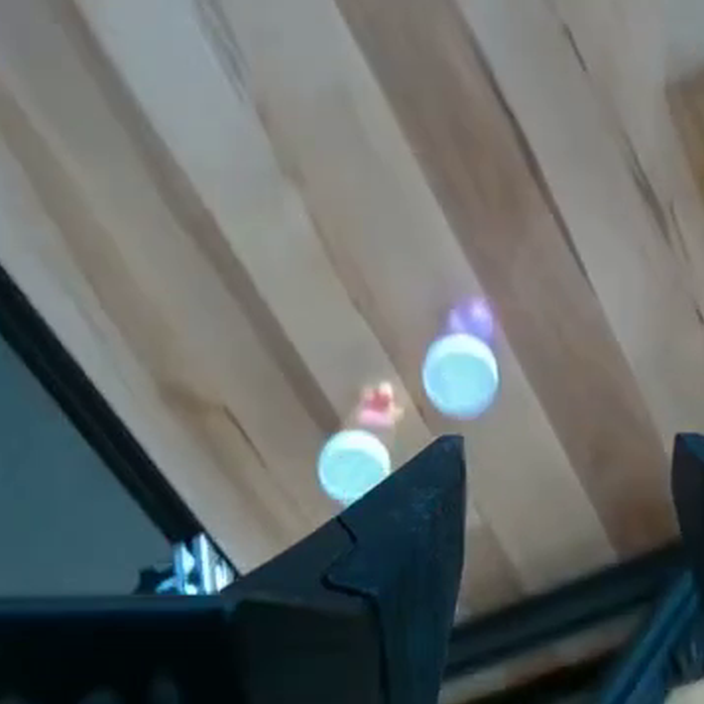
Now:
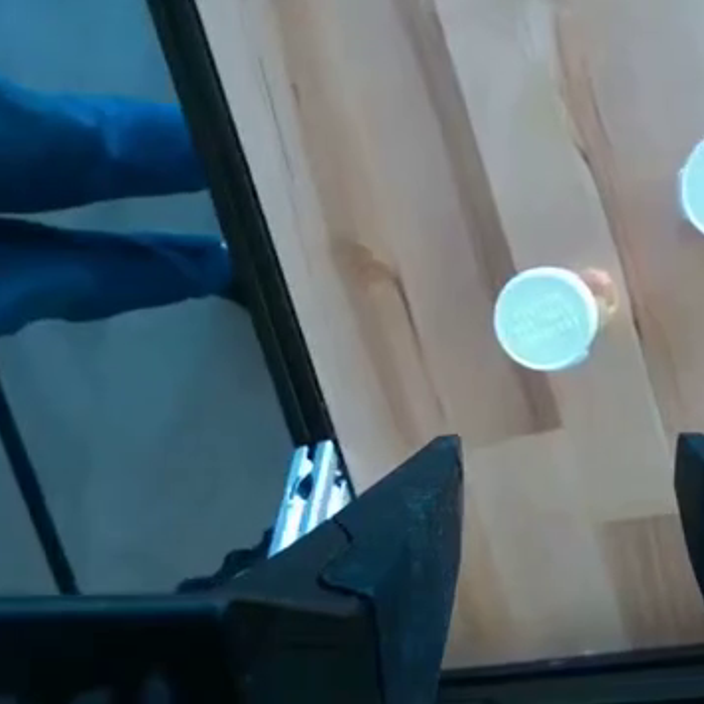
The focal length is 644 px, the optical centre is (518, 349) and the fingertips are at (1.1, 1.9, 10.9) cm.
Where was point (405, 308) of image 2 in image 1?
[239, 430]
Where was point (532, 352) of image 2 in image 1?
[349, 491]
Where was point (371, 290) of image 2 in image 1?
[207, 422]
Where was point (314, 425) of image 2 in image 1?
[185, 526]
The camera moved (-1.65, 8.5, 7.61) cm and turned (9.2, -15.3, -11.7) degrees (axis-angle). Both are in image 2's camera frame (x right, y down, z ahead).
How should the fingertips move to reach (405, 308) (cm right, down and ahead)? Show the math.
Match in image 1: (239, 430)
Lens distortion: small
With the camera's turn undone = (239, 430) rotated by (-9.2, 15.3, 11.7) degrees = (401, 488)
Parallax in y = 488 − 308 = 180 px
Pixels from centre = 488 − 349 = 139 px
Depth = (focal length × move down − pixels from centre × move ahead) / parallax = (644 × 8.5 − 139 × 7.61) / 180 = (5474 − 1057.79) / 180 = 4416.21 / 180 = 24.5 cm
Right of the camera = (x − centre x) × depth / focal length = (405 − 518) × 24.5 / 644 = -4.3 cm
Down from the camera = (y − centre y) × depth / focal length = (308 − 349) × 24.5 / 644 = -1.6 cm
From the fingertips = (right, down, depth) − fingertips = (-4.3, -1.6, 24.5) − (1.1, 1.9, 10.9) = (-5.4, -3.5, 13.6) cm
If I closed now, would that point be between the fingertips? no
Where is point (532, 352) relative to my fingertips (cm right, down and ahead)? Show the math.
Match in image 1: (349, 491)
Lens distortion: small
With the camera's turn undone = (349, 491) rotated by (-9.2, 15.3, 11.7) degrees = (485, 575)
Parallax in y = 575 − 352 = 223 px
Pixels from centre = 575 − 349 = 226 px
Depth = (focal length × move down − pixels from centre × move ahead) / parallax = (644 × 8.5 − 226 × 7.61) / 223 = (5474 − 1719.86) / 223 = 3754.14 / 223 = 16.8 cm
Right of the camera = (x − centre x) × depth / focal length = (532 − 518) × 16.8 / 644 = 0.4 cm
Down from the camera = (y − centre y) × depth / focal length = (352 − 349) × 16.8 / 644 = 0.1 cm
From the fingertips = (right, down, depth) − fingertips = (0.4, 0.1, 16.8) − (1.1, 1.9, 10.9) = (-0.7, -1.8, 5.9) cm
If I closed now, would that point be between the fingertips? no
